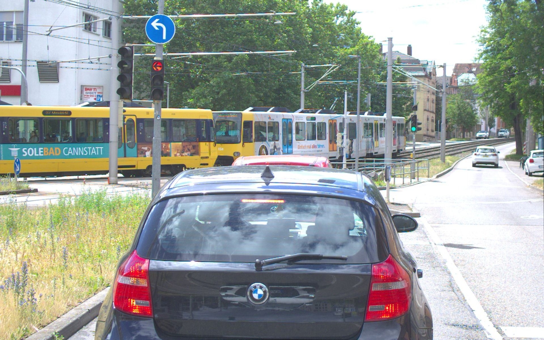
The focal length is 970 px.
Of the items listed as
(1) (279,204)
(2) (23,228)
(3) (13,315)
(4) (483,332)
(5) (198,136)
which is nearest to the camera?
(1) (279,204)

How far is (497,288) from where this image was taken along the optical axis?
1104cm

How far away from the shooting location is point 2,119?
42387mm

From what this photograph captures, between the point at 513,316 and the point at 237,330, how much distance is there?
5.47 meters

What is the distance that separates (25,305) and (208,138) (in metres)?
42.4

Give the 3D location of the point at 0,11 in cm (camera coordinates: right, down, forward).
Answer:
(-1947, -1116, 7020)

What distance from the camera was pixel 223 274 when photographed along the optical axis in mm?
4379

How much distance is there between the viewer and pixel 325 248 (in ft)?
16.5

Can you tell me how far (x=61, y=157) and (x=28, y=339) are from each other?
125 feet

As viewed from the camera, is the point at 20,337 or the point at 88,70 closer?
the point at 20,337

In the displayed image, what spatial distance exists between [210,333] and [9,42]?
226 ft

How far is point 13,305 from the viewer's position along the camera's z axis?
7.97 m

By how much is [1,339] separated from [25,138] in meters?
37.3

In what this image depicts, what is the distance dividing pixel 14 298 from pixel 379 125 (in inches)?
2565

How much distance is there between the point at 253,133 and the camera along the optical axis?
52751 millimetres

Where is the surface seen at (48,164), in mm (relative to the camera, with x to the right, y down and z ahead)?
(-10030, -107, 43886)

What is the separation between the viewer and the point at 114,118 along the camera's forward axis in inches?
1825

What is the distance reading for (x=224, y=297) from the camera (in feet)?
14.2

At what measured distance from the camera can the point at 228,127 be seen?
5087cm

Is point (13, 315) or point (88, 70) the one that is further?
point (88, 70)

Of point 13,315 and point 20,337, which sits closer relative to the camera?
point 20,337

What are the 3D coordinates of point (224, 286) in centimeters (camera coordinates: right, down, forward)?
(-21, 54, 443)

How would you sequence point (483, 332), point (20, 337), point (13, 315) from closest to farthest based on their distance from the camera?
point (20, 337) < point (13, 315) < point (483, 332)
